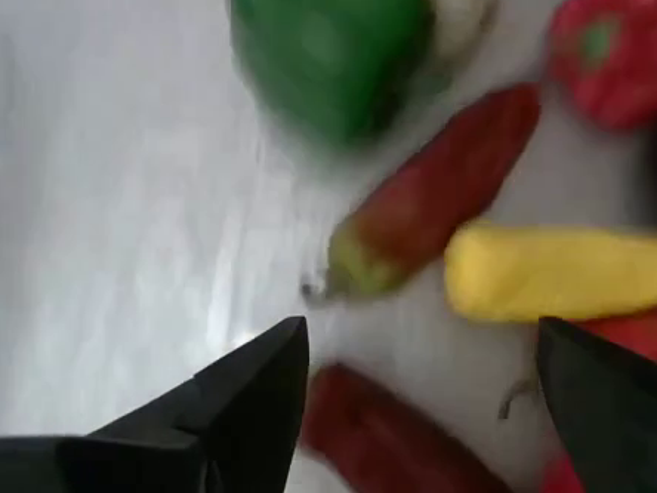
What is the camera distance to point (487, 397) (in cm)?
18.7

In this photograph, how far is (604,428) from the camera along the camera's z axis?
7.5 cm

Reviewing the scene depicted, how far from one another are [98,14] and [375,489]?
8.94 inches

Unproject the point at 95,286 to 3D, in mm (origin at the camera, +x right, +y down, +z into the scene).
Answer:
(-92, 16, 201)

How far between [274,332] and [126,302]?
4.84 inches

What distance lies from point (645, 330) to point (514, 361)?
5.0cm

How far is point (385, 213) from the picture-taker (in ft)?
0.580

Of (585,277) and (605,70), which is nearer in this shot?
(585,277)

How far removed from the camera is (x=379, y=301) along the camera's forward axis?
19.5 centimetres

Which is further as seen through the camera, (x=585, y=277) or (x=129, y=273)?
(x=129, y=273)

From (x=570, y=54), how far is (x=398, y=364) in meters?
0.152

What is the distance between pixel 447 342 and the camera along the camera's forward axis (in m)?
0.191

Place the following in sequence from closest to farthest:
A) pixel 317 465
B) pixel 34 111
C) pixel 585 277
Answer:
pixel 585 277, pixel 317 465, pixel 34 111

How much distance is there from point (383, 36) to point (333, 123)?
3.9 centimetres

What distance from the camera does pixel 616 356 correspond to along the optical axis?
0.078 meters

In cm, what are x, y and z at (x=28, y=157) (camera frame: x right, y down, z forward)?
(-12.3, -3.7, 21.2)

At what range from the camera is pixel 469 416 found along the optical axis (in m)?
0.186

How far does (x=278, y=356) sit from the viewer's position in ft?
0.278

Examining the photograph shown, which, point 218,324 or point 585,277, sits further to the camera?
point 218,324

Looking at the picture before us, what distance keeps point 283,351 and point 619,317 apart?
0.143 m

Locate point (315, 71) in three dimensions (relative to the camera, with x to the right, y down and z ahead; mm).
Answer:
(-4, -62, 173)

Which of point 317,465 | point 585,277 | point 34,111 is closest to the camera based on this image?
point 585,277

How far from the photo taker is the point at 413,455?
0.535ft
